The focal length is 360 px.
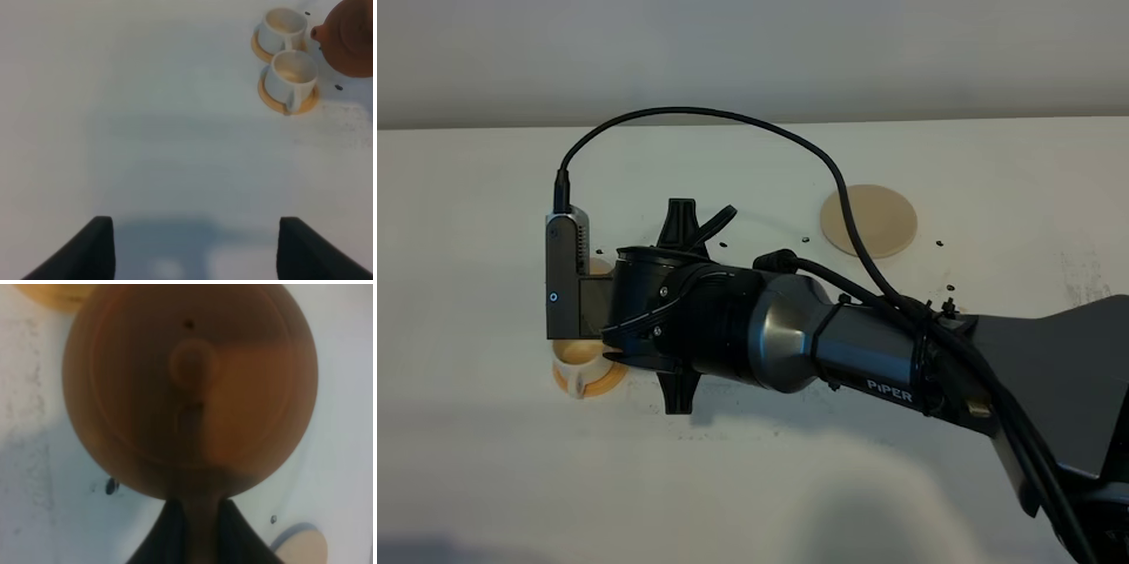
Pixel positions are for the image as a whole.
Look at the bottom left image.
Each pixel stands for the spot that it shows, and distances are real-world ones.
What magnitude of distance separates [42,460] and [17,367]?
1.93 inches

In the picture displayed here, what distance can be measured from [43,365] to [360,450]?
1.102 ft

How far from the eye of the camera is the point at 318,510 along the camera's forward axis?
363mm

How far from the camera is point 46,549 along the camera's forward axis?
7.90 inches

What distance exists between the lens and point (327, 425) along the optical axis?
33.6 cm

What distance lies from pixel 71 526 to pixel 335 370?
0.254 meters

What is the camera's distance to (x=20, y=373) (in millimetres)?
171

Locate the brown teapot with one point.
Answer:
(192, 387)

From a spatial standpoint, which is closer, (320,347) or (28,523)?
(28,523)

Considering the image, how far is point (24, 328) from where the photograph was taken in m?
0.167

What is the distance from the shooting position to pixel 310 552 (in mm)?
350

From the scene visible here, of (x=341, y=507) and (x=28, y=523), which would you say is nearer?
(x=28, y=523)

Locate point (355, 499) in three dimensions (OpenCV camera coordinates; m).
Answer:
(0.190, 0.084, 0.406)

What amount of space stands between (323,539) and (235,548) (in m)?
0.315

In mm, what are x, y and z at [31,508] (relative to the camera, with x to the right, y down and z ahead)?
(-81, 45, 190)

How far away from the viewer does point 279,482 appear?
1.029ft

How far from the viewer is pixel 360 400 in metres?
0.361

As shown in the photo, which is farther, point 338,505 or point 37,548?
point 338,505
